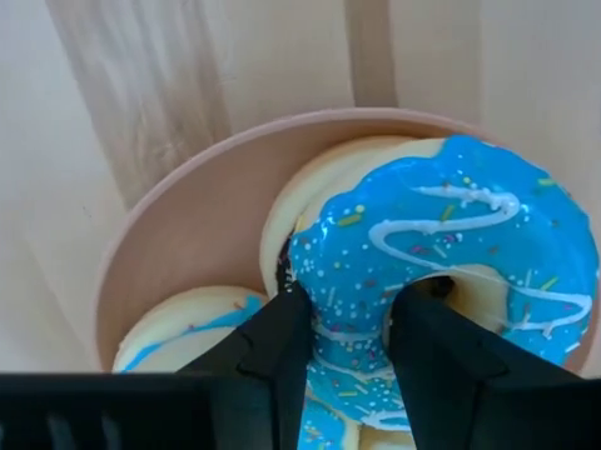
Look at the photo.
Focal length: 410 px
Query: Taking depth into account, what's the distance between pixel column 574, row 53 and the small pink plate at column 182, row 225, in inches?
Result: approx. 5.8 inches
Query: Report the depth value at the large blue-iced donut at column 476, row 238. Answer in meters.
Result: approx. 0.087 meters
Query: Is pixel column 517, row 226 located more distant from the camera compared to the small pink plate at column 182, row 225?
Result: no
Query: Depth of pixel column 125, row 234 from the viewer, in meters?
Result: approx. 0.153 meters
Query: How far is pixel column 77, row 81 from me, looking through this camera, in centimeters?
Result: approx. 13.1 centimeters
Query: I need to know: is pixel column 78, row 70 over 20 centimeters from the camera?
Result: no
